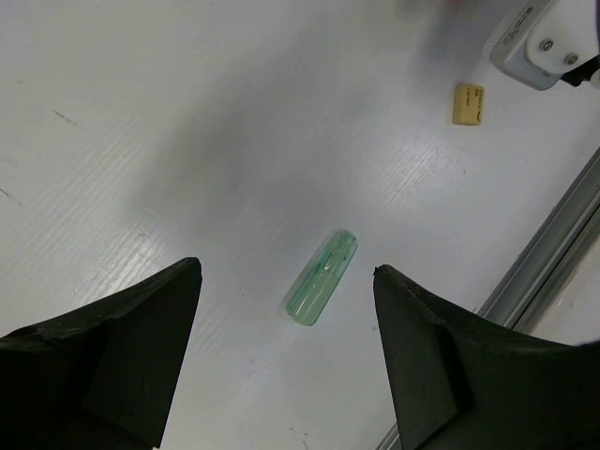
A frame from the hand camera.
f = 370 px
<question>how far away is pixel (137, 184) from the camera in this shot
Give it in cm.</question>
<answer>Approx. 26.5 cm</answer>
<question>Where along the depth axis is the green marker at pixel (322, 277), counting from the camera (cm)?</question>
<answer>Approx. 30.3 cm</answer>
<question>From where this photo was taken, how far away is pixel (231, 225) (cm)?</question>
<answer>Approx. 28.7 cm</answer>
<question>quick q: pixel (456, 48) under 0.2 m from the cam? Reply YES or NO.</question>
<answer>NO</answer>
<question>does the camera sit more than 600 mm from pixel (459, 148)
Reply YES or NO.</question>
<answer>NO</answer>
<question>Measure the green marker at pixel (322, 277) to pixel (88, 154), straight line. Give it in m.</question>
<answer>Approx. 0.196 m</answer>
